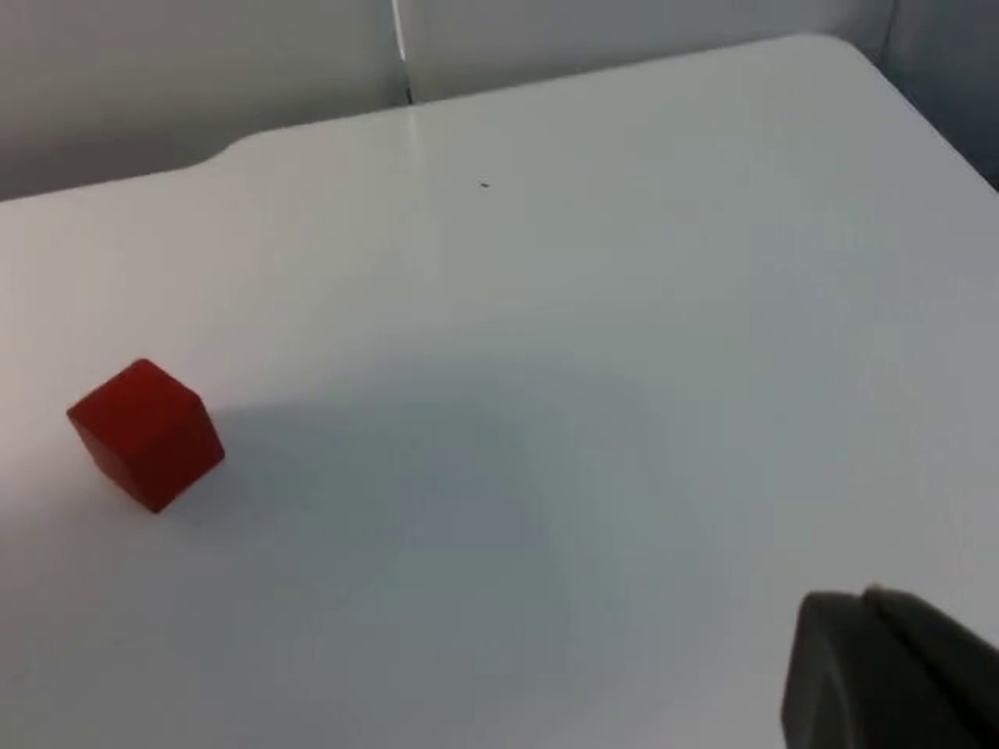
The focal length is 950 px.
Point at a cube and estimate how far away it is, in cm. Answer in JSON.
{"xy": [149, 436], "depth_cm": 47.1}
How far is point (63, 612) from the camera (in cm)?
46.7
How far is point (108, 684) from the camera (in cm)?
44.2
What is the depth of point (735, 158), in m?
0.664
